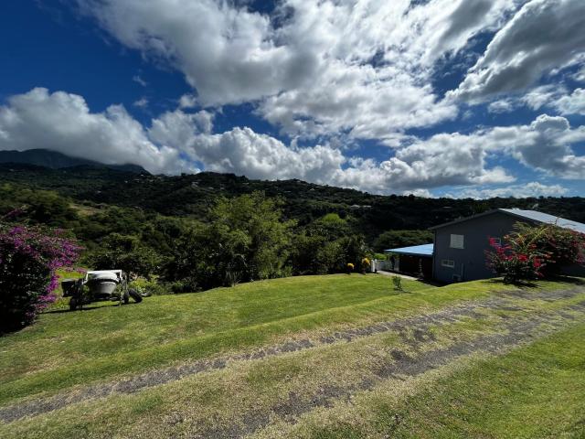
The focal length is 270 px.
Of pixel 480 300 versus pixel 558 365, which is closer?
pixel 558 365

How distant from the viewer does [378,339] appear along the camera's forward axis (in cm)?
522

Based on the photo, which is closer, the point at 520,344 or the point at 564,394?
the point at 564,394

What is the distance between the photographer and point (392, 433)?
9.94 ft

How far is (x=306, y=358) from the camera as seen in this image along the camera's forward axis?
454 centimetres

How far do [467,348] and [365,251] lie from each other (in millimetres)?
17999

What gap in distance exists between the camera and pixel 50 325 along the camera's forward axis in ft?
22.9

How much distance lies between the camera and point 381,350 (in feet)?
15.8

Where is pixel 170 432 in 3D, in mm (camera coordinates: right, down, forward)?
(-1359, 2367, 2994)

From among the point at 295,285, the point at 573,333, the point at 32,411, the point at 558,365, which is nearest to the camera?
the point at 32,411

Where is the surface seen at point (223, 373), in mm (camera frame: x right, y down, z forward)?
(-1048, 2339, 4082)

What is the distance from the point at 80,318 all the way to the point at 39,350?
7.00 feet

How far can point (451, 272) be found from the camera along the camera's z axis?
2088cm

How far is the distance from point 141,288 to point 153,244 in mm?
26373

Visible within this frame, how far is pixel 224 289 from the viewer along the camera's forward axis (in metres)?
13.3

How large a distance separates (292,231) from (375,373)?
18.7 metres

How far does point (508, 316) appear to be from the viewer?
6773mm

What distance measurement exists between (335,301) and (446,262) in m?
14.2

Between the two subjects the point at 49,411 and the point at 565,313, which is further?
the point at 565,313

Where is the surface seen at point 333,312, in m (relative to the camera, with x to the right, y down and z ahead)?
(1.01, 2.30, 6.66)

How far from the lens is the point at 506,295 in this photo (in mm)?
8758

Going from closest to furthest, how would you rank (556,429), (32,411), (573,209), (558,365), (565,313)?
(556,429) < (32,411) < (558,365) < (565,313) < (573,209)

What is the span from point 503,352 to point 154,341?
7.23 metres
